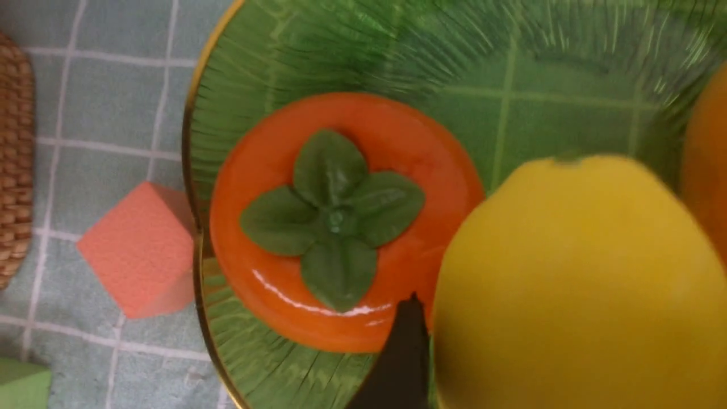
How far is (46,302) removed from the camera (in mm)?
236

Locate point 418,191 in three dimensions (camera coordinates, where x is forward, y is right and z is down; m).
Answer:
(0.151, 0.013, -0.007)

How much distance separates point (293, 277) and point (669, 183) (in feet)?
0.478

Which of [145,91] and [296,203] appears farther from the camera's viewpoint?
[145,91]

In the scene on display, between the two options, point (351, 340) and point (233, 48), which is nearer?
point (351, 340)

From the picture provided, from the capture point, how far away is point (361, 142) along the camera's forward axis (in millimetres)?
156

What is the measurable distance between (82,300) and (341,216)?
15.2 cm

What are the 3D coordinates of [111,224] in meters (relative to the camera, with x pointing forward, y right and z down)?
(0.193, -0.098, 0.004)

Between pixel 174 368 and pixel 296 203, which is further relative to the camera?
pixel 174 368

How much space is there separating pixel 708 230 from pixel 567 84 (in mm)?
84

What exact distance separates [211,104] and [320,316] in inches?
3.64

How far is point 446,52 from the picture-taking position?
218mm

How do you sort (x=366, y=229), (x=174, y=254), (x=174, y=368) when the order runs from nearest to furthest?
(x=366, y=229), (x=174, y=254), (x=174, y=368)

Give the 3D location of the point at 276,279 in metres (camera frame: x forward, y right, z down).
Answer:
(0.153, -0.029, 0.020)

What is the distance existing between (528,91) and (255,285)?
0.443ft

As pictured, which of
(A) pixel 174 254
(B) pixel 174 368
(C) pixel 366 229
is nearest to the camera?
(C) pixel 366 229

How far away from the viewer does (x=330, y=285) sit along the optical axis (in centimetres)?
14.8

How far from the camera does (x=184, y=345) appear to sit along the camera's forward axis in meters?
0.224

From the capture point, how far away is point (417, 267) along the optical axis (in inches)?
5.89

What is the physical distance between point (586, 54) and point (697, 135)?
0.066m

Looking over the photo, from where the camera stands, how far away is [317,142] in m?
0.152

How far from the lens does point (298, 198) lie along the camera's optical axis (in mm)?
153

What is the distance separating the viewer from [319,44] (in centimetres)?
21.1
